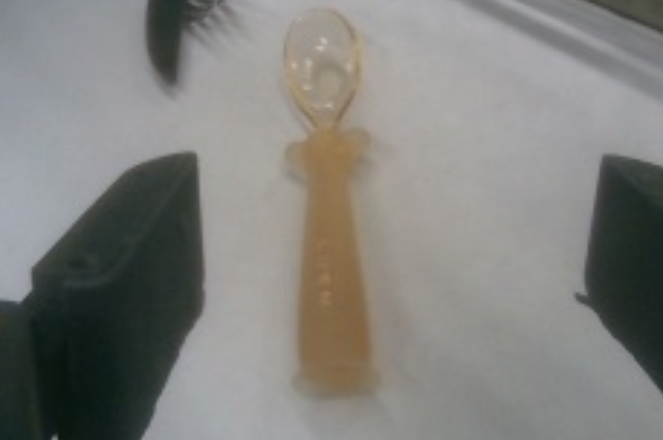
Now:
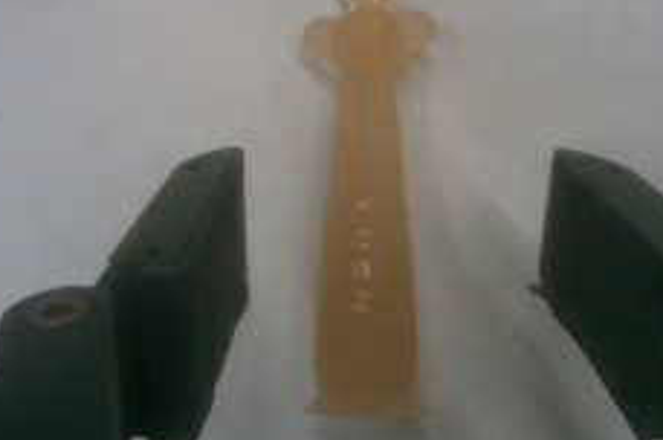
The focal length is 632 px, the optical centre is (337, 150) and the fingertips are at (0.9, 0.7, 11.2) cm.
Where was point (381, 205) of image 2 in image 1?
[337, 242]
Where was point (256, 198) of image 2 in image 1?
[255, 264]
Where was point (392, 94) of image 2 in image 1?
[344, 181]
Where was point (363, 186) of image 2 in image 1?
[324, 234]
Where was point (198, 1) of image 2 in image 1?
[212, 145]
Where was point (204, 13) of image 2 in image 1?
[216, 151]
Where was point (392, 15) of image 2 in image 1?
[341, 133]
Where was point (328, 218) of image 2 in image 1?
[303, 262]
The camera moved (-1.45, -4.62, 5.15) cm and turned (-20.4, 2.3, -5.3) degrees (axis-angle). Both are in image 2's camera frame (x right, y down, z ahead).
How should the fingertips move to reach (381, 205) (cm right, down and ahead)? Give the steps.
Same point in image 1: (337, 242)
Lens distortion: small
Without the rotation = (337, 242) rotated by (20.4, -2.3, 5.3) degrees = (313, 13)
Shift in y = 13 - 205 = -192 px
Pixels from centre = 13 - 150 = -137 px
Depth = (focal length * move down - pixels from centre * move ahead) / shift = (632 * (-4.62) - (-137) * 5.15) / (-192) = (-2919.84 - (-705.55)) / (-192) = -2214.29 / (-192) = 11.5 cm
Right of the camera = (x - centre x) * depth / focal length = (381 - 337) * 11.5 / 632 = 0.8 cm
Down from the camera = (y - centre y) * depth / focal length = (205 - 150) * 11.5 / 632 = 1.0 cm
From the fingertips = (right, down, depth) - fingertips = (0.8, 1.0, 11.5) - (0.9, 0.7, 11.2) = (-0.1, 0.3, 0.3) cm
Between the fingers? yes
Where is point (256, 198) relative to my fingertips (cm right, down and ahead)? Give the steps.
Same point in image 1: (255, 264)
Lens distortion: small
Without the rotation = (255, 264) rotated by (20.4, -2.3, 5.3) degrees = (229, 27)
Shift in y = 27 - 198 = -171 px
Pixels from centre = 27 - 150 = -123 px
Depth = (focal length * move down - pixels from centre * move ahead) / shift = (632 * (-4.62) - (-123) * 5.15) / (-171) = (-2919.84 - (-633.45)) / (-171) = -2286.39 / (-171) = 13.4 cm
Right of the camera = (x - centre x) * depth / focal length = (256 - 337) * 13.4 / 632 = -1.7 cm
Down from the camera = (y - centre y) * depth / focal length = (198 - 150) * 13.4 / 632 = 1.0 cm
From the fingertips = (right, down, depth) - fingertips = (-1.7, 1.0, 13.4) - (0.9, 0.7, 11.2) = (-2.6, 0.3, 2.2) cm
Between the fingers? no
